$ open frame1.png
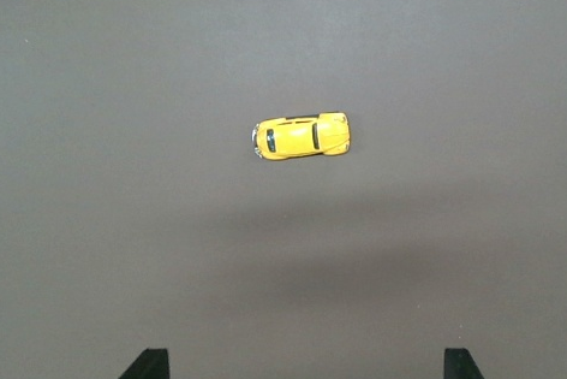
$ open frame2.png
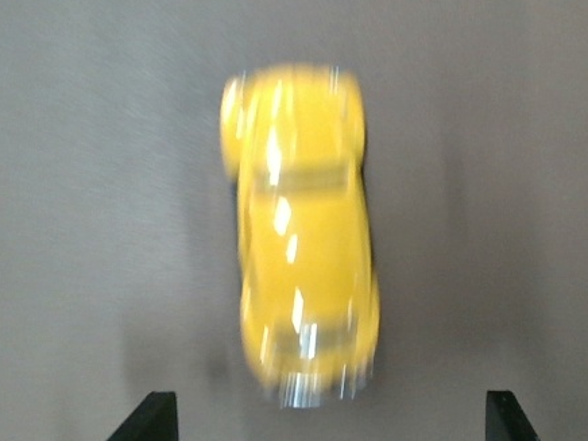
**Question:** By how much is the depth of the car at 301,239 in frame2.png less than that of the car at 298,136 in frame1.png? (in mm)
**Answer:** 361

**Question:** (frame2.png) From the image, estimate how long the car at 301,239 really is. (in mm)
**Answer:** 126

